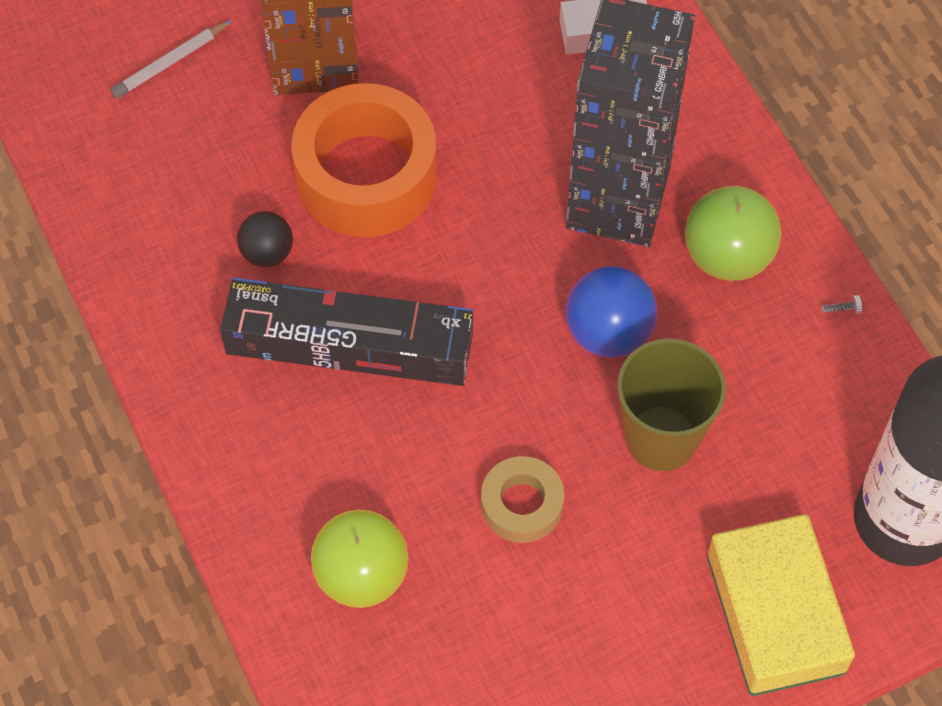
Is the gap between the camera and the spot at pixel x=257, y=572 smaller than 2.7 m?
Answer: yes
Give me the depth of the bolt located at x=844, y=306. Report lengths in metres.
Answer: roughly 1.55 m
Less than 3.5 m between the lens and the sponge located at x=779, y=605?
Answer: yes
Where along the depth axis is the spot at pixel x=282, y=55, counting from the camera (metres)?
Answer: roughly 1.60 m
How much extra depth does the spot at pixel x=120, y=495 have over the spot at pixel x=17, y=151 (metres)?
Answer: roughly 0.62 m
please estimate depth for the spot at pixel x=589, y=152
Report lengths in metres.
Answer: roughly 1.49 m
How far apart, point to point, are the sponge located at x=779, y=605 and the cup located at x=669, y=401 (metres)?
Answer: roughly 0.18 m
